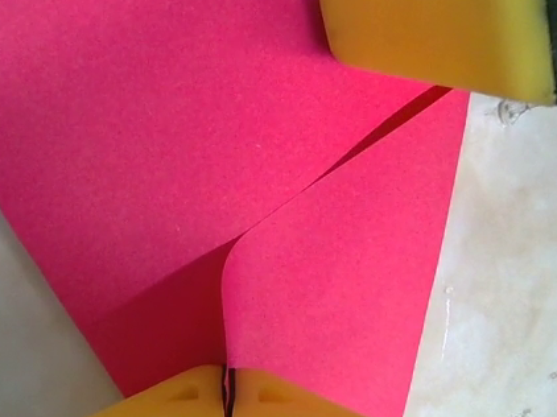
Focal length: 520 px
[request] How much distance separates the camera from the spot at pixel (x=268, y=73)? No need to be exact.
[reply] roughly 9 centimetres
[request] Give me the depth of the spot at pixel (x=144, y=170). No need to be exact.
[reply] roughly 8 centimetres
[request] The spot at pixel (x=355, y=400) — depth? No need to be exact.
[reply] roughly 11 centimetres
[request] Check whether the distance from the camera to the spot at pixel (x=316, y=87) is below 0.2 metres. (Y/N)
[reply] Y
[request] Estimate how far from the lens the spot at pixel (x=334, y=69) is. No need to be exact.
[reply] roughly 10 centimetres
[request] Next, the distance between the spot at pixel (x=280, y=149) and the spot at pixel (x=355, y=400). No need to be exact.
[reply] roughly 5 centimetres
